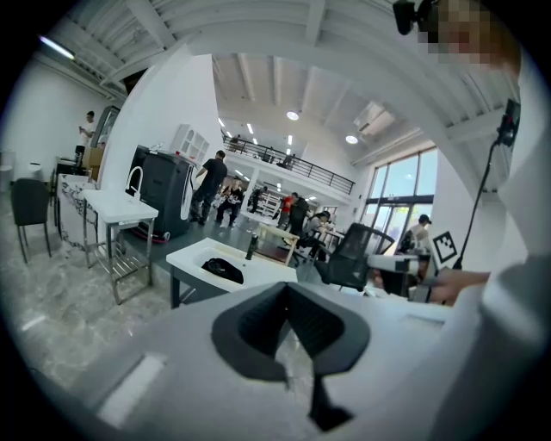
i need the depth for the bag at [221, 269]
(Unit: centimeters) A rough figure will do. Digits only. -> 56
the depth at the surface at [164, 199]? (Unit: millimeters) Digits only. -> 1231
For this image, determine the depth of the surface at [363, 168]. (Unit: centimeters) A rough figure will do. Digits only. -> 621
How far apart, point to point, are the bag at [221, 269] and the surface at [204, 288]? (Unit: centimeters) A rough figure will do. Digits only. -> 15
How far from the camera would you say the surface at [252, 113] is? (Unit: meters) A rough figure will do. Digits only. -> 5.66
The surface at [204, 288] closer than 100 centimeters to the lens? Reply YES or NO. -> YES
